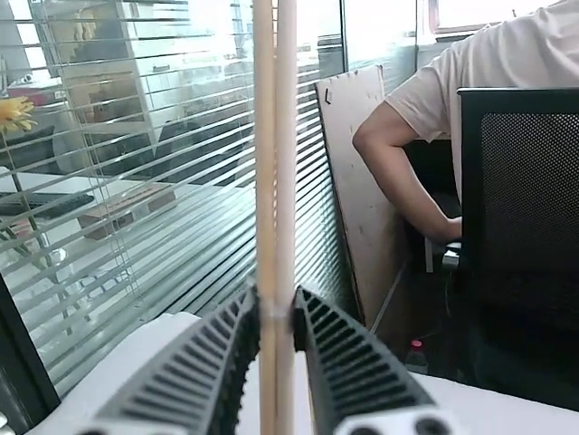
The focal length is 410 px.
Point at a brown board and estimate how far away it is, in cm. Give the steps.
Location: (348, 95)
Opposite edges: (348, 72), (380, 307)
Size in pixels = sqrt((380 - 348)**2 + (307 - 72)**2) = 237 px
True size ~ 69.9 cm
Depth = focal length * true size / size in pixels = 410 * 69.9 / 237 = 120.9 cm
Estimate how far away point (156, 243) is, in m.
0.577
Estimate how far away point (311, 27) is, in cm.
97.6
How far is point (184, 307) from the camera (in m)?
0.625
